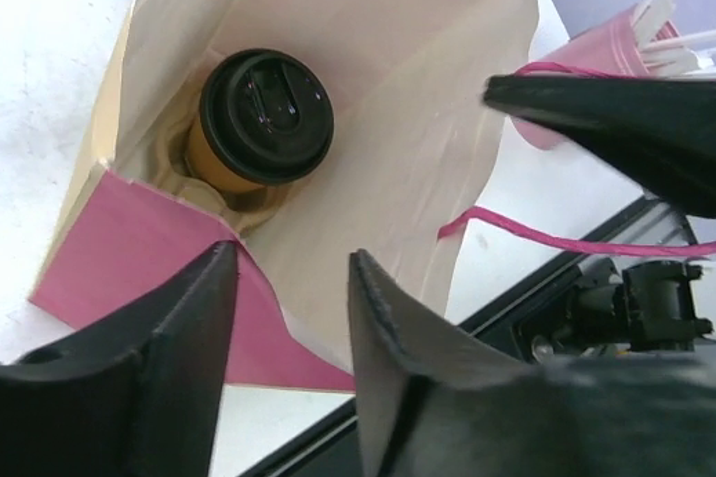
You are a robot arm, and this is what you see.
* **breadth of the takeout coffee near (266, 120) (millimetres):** 84
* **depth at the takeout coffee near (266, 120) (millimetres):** 323
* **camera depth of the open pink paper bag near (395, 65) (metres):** 0.326
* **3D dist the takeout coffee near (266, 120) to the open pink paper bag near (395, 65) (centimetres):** 8.4
